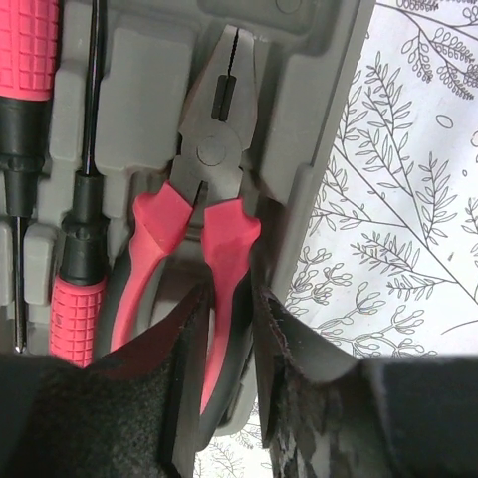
Swiping the thicker pink-red-handled screwdriver at (15, 30) toward the gripper: left or right, from the camera's view?
Right.

Where, left or right, would the thicker pink-red-handled screwdriver at (15, 30) be in a top-bottom flipped copy of the picture?
Left.

